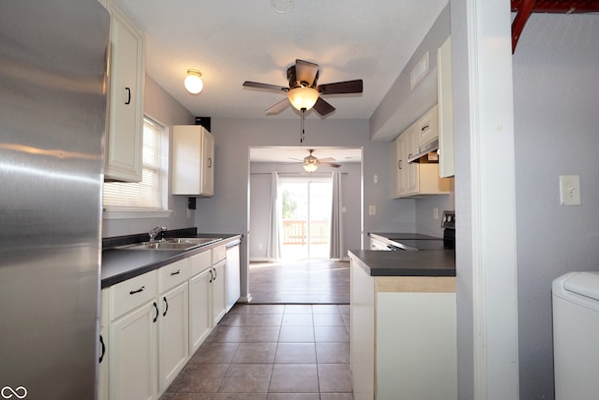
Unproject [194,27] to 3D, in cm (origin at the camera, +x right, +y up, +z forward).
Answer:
(-72, 118, 190)

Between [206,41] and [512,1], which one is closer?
[512,1]

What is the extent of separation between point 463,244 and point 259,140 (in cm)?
304

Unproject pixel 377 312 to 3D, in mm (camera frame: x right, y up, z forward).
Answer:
(342, -492, 1189)

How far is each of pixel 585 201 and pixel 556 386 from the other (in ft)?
2.30

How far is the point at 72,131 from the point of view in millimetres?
745

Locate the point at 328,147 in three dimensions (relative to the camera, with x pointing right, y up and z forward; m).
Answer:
(0.39, 0.71, 3.73)

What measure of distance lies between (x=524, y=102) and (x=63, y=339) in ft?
5.69

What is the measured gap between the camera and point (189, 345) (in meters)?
2.09

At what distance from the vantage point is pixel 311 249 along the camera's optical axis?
6.79 meters

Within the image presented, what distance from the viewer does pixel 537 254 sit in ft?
3.51

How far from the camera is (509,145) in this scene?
3.18 ft

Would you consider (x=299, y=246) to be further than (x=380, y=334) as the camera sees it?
Yes

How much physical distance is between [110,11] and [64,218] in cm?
151

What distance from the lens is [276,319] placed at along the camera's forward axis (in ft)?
9.93

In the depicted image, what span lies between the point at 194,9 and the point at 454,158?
176 centimetres

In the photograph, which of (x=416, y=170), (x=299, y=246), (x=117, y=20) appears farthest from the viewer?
(x=299, y=246)

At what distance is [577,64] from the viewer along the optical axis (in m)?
1.11

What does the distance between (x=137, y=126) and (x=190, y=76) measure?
2.17 ft

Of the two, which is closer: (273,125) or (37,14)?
(37,14)

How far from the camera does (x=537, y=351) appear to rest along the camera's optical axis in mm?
1057

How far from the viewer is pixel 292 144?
3.69m

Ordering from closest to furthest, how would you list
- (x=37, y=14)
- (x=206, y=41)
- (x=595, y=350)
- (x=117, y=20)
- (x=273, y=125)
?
(x=37, y=14) < (x=595, y=350) < (x=117, y=20) < (x=206, y=41) < (x=273, y=125)
